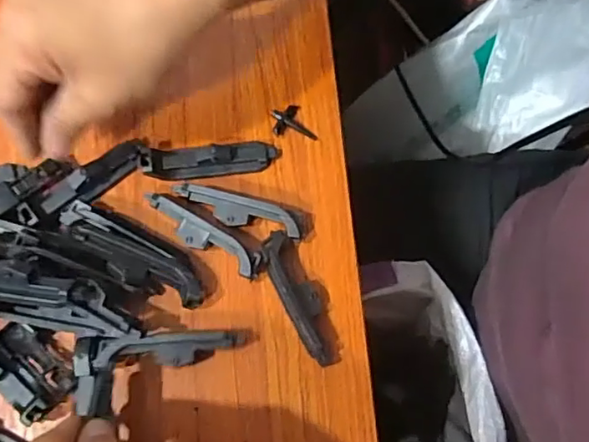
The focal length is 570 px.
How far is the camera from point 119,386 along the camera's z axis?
30.1 centimetres

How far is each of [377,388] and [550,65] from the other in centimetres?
41.8

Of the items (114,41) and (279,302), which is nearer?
(114,41)

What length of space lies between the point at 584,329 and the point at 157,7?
228mm

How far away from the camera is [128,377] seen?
0.992 feet

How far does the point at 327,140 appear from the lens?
33.6cm

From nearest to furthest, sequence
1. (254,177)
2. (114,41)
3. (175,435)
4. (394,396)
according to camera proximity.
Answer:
(114,41) < (175,435) < (254,177) < (394,396)

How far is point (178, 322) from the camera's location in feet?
1.01

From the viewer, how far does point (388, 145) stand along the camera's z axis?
2.488 ft

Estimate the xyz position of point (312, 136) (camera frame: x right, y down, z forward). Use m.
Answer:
(0.010, -0.049, 0.337)

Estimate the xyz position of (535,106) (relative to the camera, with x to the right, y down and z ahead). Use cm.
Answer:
(26.6, -12.5, 63.0)

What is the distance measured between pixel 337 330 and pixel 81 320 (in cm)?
13.2

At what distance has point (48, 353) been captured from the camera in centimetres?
30.3

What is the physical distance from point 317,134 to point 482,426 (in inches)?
9.13

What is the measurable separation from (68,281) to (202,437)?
0.10 m

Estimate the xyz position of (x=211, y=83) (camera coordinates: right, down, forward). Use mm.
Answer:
(-49, -82, 348)

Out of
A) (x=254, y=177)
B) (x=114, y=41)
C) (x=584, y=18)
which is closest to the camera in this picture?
(x=114, y=41)

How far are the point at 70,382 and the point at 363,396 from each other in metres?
0.15

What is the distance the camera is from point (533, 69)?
0.64 metres

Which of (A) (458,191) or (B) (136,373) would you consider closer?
(B) (136,373)

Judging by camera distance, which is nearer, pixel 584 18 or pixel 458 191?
pixel 458 191

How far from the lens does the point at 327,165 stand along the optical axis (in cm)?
33.3

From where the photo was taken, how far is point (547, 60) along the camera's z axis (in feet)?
2.10
